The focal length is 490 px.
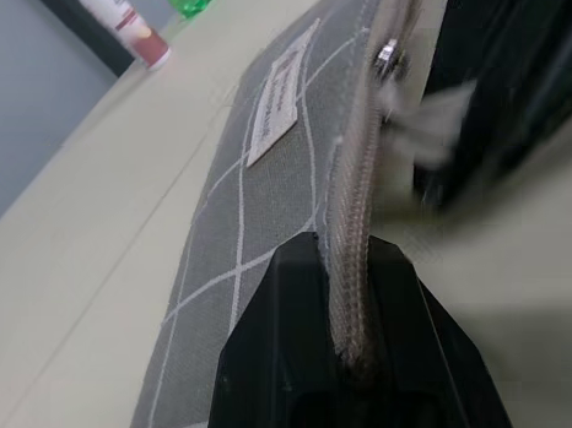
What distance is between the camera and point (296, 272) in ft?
0.23

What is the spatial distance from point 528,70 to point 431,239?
0.05m

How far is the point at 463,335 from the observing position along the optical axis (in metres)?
0.07

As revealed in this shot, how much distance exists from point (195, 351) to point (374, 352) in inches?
3.12

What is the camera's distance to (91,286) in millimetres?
277

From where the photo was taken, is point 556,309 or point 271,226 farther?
point 271,226

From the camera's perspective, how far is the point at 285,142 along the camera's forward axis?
14.3 centimetres

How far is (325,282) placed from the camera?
0.07m

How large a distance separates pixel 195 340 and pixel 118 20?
47.3 cm

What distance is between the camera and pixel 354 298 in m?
0.07

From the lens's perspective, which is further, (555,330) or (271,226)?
(271,226)

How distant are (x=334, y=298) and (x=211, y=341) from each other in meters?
0.07

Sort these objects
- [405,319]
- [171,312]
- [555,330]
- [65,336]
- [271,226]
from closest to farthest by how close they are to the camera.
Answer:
1. [405,319]
2. [555,330]
3. [271,226]
4. [171,312]
5. [65,336]

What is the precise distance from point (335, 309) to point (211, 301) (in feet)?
0.25

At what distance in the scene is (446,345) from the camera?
65mm

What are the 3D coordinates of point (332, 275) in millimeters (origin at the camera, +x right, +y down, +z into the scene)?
(7, 9, 72)

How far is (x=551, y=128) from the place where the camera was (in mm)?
100

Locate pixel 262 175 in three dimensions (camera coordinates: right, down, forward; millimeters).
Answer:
(-7, -12, 147)

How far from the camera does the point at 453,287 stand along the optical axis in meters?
0.12

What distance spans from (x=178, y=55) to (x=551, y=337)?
0.50 m

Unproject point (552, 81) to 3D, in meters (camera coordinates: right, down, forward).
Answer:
(0.051, -0.025, 0.091)

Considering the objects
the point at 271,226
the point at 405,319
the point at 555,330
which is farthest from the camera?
the point at 271,226

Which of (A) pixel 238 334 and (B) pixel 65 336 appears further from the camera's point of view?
(B) pixel 65 336
